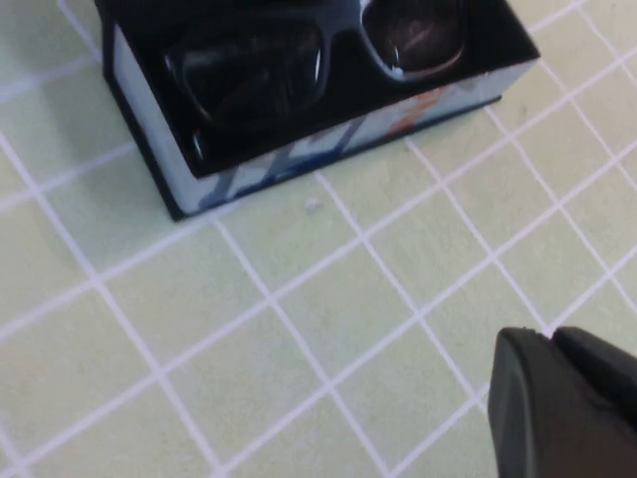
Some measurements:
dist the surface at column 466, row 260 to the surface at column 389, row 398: 7.2 centimeters.
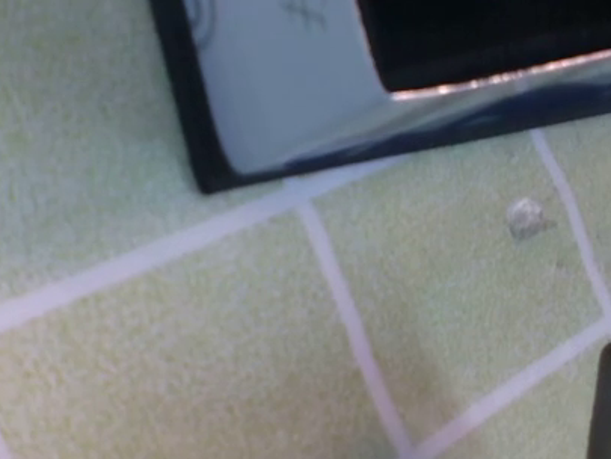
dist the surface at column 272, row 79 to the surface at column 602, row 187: 8.3 centimeters.
